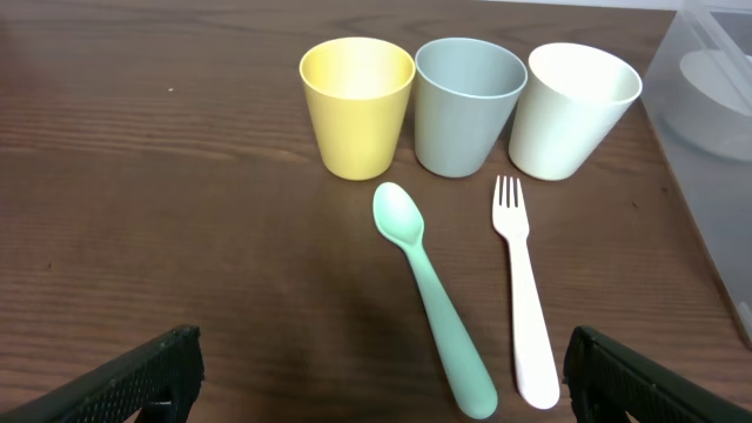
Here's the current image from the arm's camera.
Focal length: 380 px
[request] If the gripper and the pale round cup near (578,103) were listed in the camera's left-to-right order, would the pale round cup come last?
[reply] Yes
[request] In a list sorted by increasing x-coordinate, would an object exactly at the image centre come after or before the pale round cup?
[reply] Before
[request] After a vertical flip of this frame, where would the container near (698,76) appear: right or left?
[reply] Right
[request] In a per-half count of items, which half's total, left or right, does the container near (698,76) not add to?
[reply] Left
